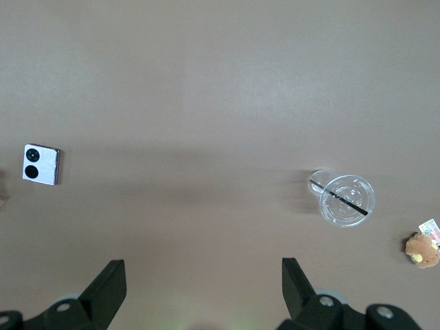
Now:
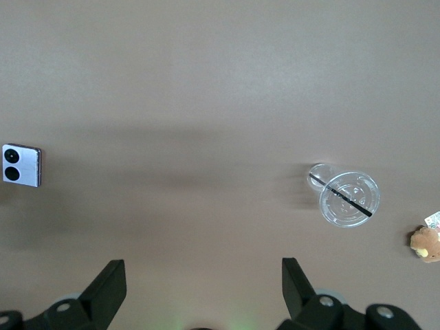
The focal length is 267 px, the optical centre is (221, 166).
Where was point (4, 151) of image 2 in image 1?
[26, 150]
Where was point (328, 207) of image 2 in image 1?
[327, 208]
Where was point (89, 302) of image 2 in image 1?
on the gripper
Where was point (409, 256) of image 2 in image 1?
[405, 262]
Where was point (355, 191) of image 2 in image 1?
[352, 193]
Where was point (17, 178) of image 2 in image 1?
[36, 176]
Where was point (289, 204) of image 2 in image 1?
[290, 208]
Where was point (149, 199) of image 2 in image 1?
[158, 200]
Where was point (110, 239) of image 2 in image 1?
[119, 238]
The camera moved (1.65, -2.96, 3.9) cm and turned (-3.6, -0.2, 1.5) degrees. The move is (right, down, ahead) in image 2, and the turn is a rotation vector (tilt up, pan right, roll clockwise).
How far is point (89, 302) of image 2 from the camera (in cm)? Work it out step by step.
Match in image 1: it moves with the camera, so can't triangulate
Depth: about 11.3 cm
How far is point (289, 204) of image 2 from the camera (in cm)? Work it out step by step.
Match in image 1: (290, 208)
Lens distortion: small
Without the rotation = (290, 208) rotated by (3.6, 0.2, -1.5) degrees = (291, 189)
Shift in y = 189 - 204 = -15 px
Pixels from centre = 189 - 166 = 23 px
Depth = (focal length * move down - pixels from centre * move ahead) / shift = (267 * (-2.96) - 23 * 3.9) / (-15) = (-790.32 - 89.7) / (-15) = -880.02 / (-15) = 58.7 cm
